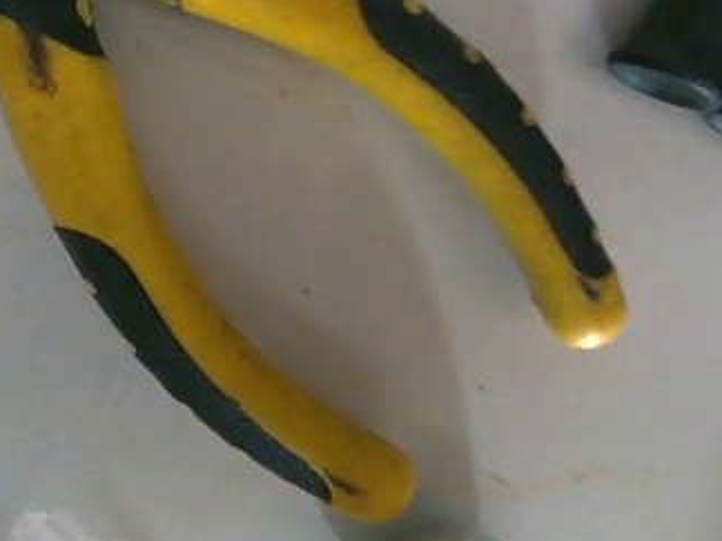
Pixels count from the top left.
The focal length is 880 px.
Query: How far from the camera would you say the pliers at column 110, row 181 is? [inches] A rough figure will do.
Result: 4 in
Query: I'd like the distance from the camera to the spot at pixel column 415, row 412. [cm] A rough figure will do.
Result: 13 cm
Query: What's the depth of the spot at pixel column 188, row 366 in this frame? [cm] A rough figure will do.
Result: 11 cm
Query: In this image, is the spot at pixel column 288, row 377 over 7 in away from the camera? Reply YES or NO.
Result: NO
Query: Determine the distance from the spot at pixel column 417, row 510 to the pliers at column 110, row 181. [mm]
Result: 71 mm
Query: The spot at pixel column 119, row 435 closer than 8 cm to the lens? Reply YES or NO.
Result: NO
